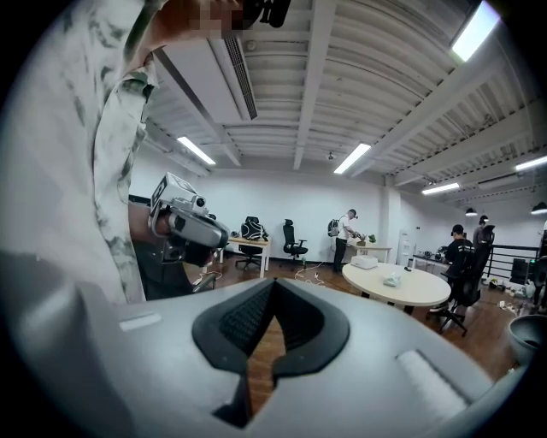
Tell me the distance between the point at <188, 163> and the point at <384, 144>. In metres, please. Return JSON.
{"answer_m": 4.51}
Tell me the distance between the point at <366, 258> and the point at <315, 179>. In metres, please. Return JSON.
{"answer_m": 2.91}
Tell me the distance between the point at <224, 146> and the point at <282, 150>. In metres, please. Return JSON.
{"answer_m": 1.46}
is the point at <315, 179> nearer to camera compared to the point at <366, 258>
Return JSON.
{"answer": false}
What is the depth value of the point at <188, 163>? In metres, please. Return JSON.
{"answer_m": 2.88}
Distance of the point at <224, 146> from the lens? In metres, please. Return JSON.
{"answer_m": 2.60}
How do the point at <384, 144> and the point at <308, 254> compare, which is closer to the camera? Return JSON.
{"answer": "point at <384, 144>"}
